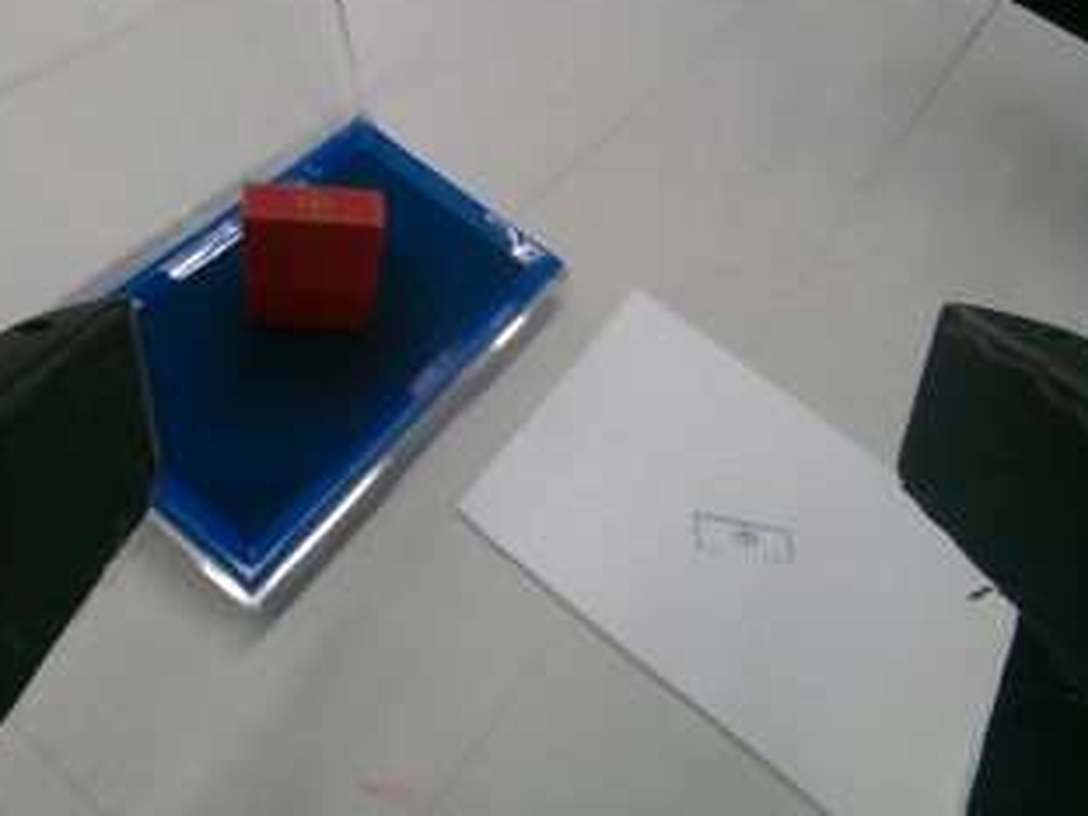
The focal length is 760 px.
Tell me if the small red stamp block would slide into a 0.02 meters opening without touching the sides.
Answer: nope
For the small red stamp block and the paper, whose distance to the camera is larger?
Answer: The paper, I'd say.
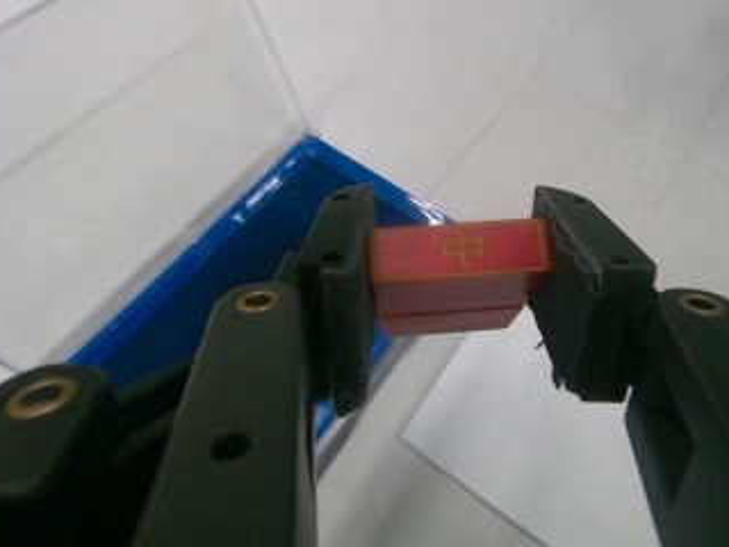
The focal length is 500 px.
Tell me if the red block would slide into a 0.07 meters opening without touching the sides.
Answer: yep
